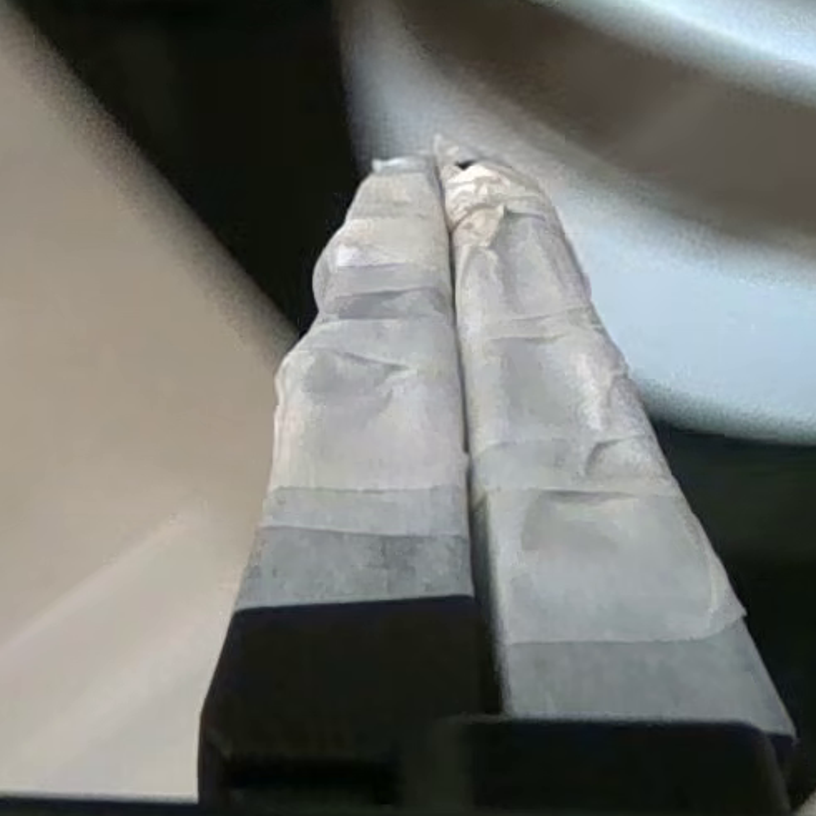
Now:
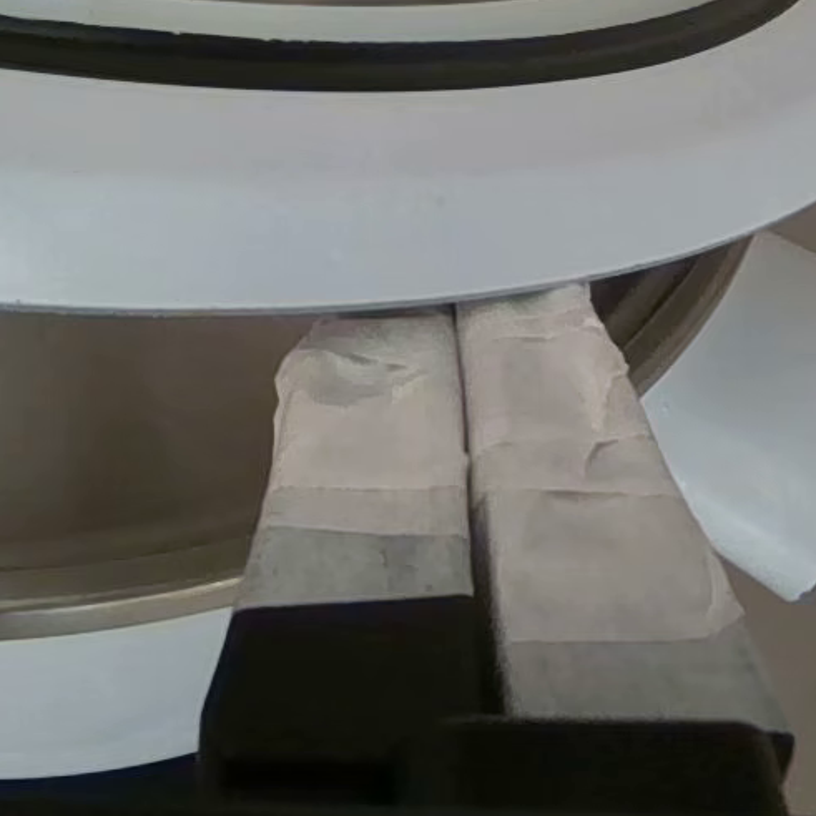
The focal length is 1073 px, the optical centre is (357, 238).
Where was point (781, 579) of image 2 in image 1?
out of view
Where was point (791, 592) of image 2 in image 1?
out of view
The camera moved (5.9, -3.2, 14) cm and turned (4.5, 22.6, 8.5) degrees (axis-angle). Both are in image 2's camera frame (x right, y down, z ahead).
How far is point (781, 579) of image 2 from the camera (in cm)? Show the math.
Same point in image 1: out of view, so can't triangulate
Depth by eye ≈ 19.4 cm
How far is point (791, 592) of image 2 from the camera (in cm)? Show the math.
Same point in image 1: out of view, so can't triangulate
Depth by eye ≈ 19.5 cm
